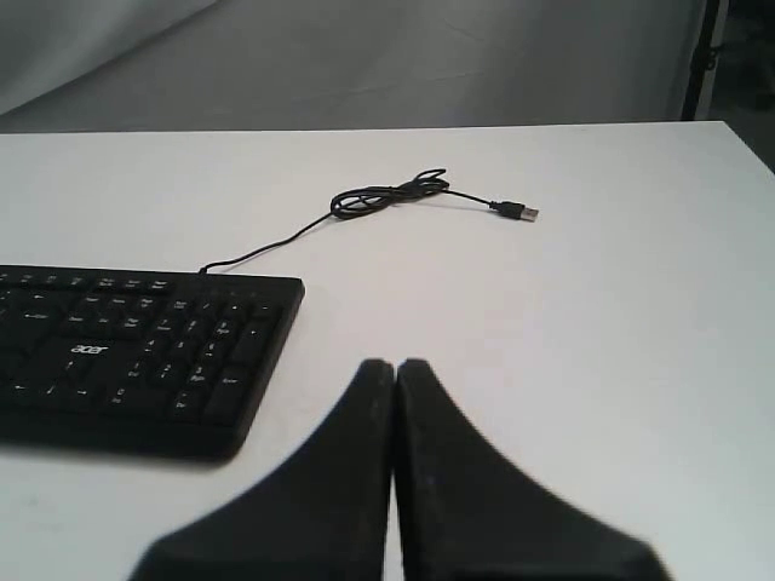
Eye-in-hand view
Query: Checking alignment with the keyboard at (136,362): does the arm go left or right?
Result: Pretty sure it's left.
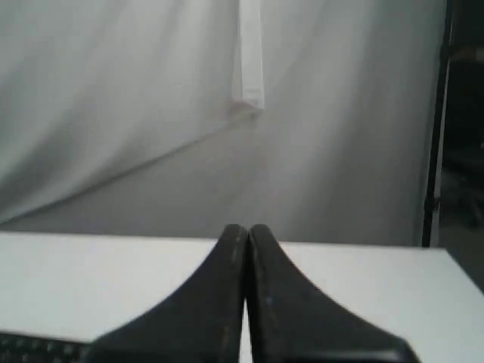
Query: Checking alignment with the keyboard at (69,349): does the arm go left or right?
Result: Pretty sure it's left.
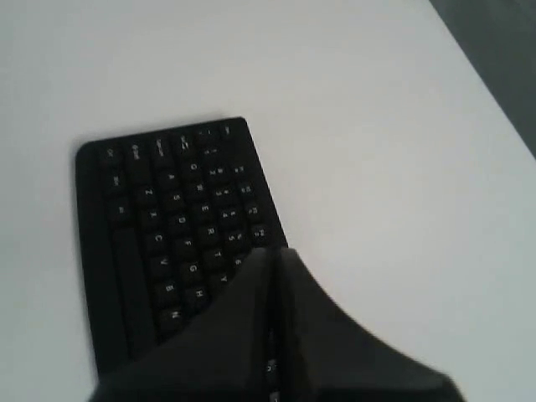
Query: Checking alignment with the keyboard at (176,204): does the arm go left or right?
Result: Pretty sure it's left.
